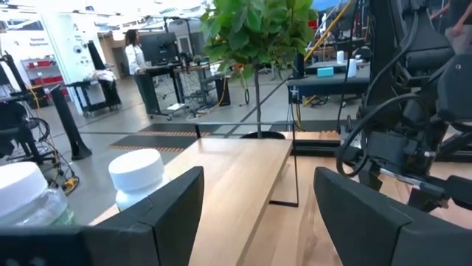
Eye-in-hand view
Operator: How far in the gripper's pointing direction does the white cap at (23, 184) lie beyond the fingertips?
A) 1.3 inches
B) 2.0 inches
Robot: A)
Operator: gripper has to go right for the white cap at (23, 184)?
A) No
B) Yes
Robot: A)
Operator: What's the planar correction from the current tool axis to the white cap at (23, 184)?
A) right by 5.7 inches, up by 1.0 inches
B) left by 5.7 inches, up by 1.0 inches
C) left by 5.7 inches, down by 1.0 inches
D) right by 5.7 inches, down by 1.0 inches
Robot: C)
